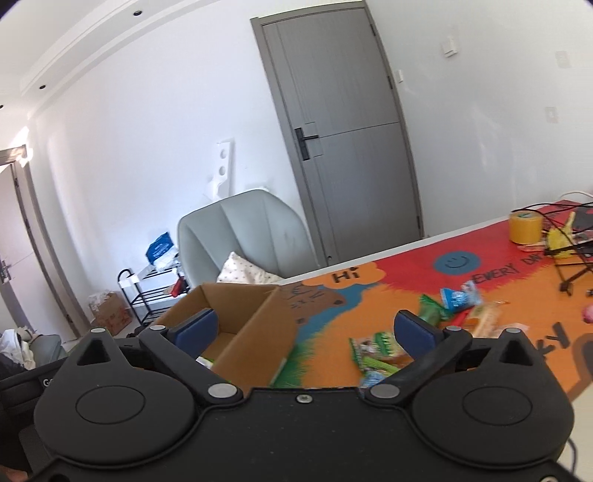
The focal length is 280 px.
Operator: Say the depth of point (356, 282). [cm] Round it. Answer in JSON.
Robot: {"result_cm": 50}
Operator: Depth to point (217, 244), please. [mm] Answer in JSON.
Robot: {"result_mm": 918}
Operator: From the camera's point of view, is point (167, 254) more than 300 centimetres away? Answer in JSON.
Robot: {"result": false}
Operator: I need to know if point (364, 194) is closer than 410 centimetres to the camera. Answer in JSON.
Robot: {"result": true}
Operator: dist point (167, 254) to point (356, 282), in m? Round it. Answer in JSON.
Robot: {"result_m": 1.79}
